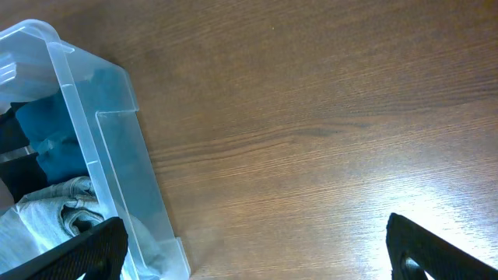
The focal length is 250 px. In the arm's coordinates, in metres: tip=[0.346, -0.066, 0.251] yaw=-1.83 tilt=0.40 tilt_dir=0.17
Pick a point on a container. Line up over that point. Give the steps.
Container: at (45, 65)
Going straight down, the gripper lands at: (280, 151)
Offset right in the picture ≈ -0.288 m
Offset up in the picture ≈ 0.110 m
Picture right, in the arm's axes = (cos(yaw), sin(yaw)) = (cos(-1.83), sin(-1.83)) = (-0.256, -0.967)
Picture up, in the arm's axes = (-sin(yaw), cos(yaw)) = (0.967, -0.256)
Move = offset right × picture right + offset up × picture up = -0.288 × (-0.256, -0.967) + 0.110 × (0.967, -0.256) = (0.180, 0.250) m
Target = tip + move = (0.346, -0.066) + (0.180, 0.250) = (0.526, 0.184) m
Distance to move = √(0.180² + 0.250²) = 0.308 m
Lined up before moving (within 0.02 m)? 0.308 ≥ 0.02, so no
